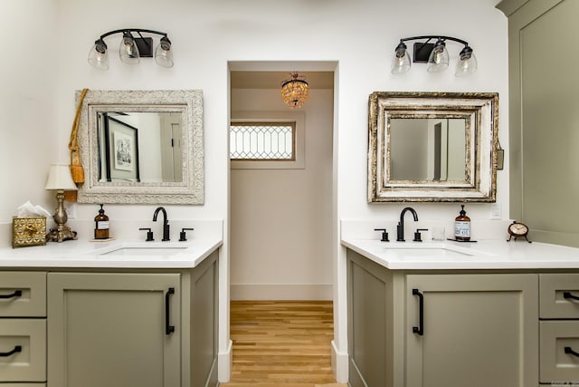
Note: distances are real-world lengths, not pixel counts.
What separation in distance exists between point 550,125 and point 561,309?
104 centimetres

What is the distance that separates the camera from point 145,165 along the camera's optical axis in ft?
6.15

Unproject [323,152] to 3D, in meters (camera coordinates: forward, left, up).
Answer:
(3.12, -0.38, 0.45)

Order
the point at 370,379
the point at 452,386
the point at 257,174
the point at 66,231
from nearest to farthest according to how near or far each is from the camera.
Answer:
the point at 452,386 → the point at 370,379 → the point at 66,231 → the point at 257,174

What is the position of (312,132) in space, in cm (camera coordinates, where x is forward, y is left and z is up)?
(311, -26, 67)

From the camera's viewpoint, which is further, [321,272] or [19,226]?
[321,272]

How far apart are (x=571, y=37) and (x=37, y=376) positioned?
305cm

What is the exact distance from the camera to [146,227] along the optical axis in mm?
1833

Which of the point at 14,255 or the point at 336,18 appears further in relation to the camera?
the point at 336,18

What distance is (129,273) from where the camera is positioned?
1.18 meters

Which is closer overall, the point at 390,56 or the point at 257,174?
the point at 390,56

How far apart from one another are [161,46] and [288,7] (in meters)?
0.86

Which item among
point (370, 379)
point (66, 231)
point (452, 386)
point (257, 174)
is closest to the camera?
point (452, 386)

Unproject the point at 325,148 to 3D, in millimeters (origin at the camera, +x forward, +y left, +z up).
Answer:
(3117, -398, 503)

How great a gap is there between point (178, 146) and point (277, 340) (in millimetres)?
1698

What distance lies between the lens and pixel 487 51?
6.19 ft

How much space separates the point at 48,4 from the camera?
177 centimetres

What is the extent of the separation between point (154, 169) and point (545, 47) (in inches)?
98.3

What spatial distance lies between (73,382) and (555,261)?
2082 millimetres

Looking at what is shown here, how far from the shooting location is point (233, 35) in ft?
6.16

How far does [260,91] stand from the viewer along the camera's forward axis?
3084 mm

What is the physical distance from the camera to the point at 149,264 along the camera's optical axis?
3.83 ft

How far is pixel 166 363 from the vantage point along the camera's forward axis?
118 cm
